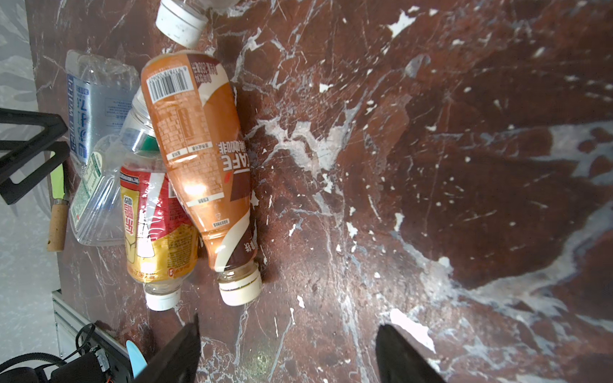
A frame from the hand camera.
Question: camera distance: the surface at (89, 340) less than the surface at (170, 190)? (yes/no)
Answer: No

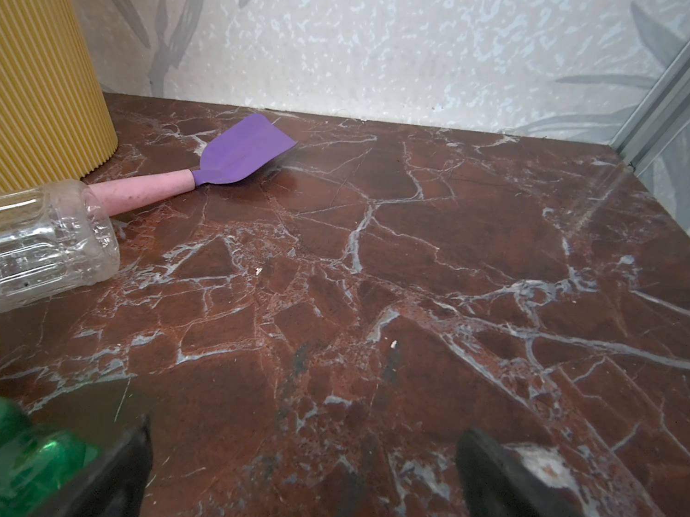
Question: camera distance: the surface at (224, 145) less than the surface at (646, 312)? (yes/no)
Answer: No

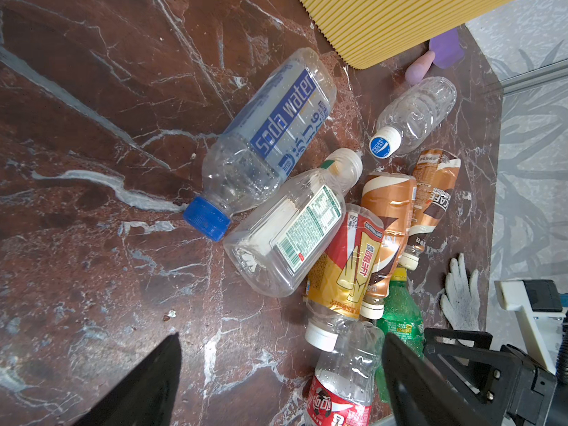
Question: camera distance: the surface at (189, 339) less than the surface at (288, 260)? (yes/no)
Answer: No

